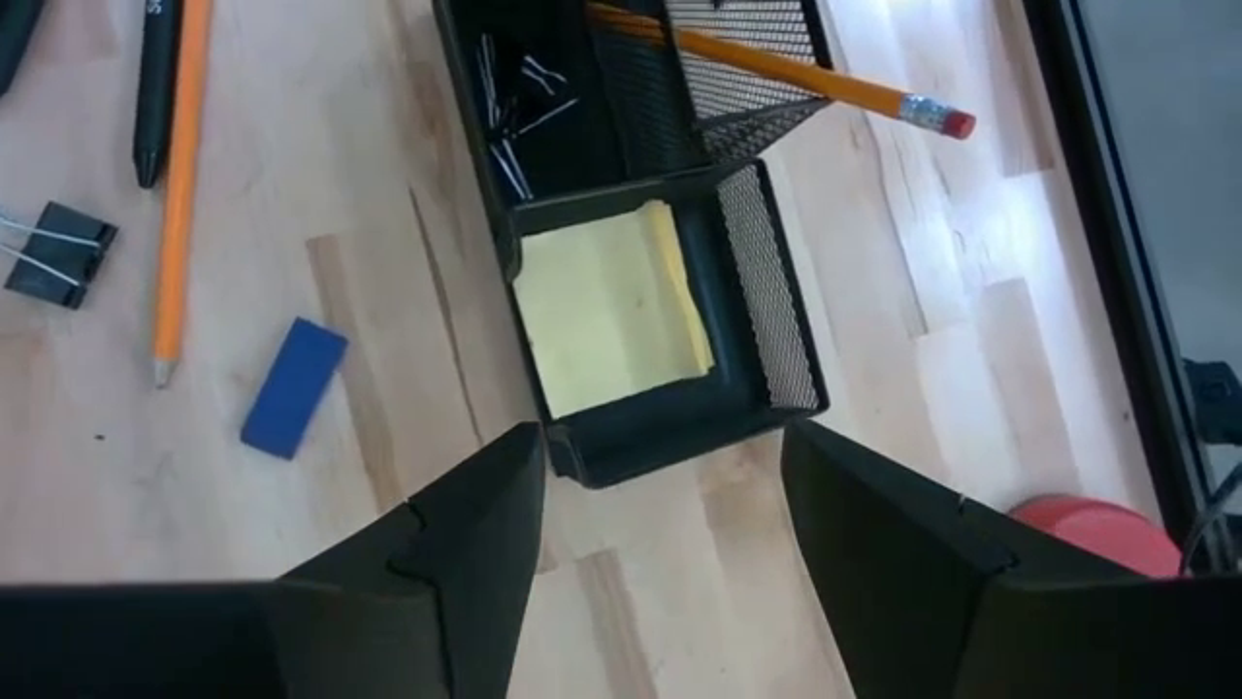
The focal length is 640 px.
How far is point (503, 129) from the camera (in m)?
0.262
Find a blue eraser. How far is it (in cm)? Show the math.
Pixel: (294, 385)
Opposite edges: (262, 452), (324, 326)
Apparent size = √((324 − 262)² + (452 − 326)²) = 140 px
Physical size ≈ 5.1 cm
Depth = focal length × physical size ÷ apparent size = 640 × 5.1 ÷ 140 = 23.3 cm
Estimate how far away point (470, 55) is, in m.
0.260
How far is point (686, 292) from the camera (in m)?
0.280
